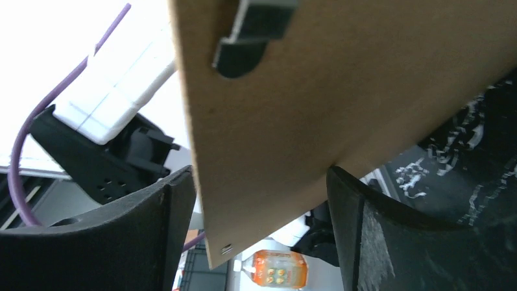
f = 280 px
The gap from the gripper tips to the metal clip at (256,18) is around 10.6 cm.
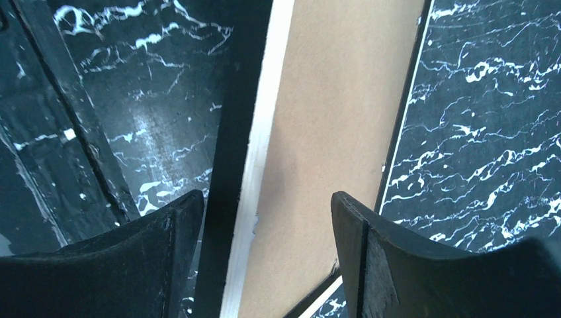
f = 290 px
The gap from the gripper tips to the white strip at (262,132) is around 4.3 cm.
